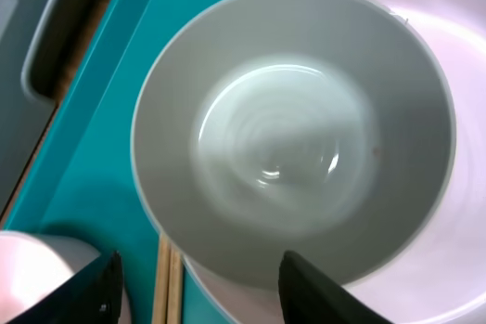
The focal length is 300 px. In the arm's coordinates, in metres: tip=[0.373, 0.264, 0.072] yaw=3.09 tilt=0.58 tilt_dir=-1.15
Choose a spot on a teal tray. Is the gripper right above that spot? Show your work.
Teal tray: pixel (77, 201)
Where the gripper would land: (230, 237)
Gap right in the image ~ -0.111 m
Gap up in the image ~ 0.012 m
Image right, in the arm's axes = (cos(yaw), sin(yaw)) = (cos(3.09), sin(3.09)) = (-0.999, 0.052)
Image up, in the arm's axes = (-sin(yaw), cos(yaw)) = (-0.052, -0.999)
Move = gap right * image right + gap up * image up = -0.111 * (-0.999, 0.052) + 0.012 * (-0.052, -0.999) = (0.110, -0.018) m
Target = tip + move = (0.373, 0.264) + (0.110, -0.018) = (0.483, 0.246) m
Distance to move = sqrt(0.110**2 + (-0.018)**2) = 0.111 m
Lined up (within 0.02 m)? 0.111 >= 0.02, so no
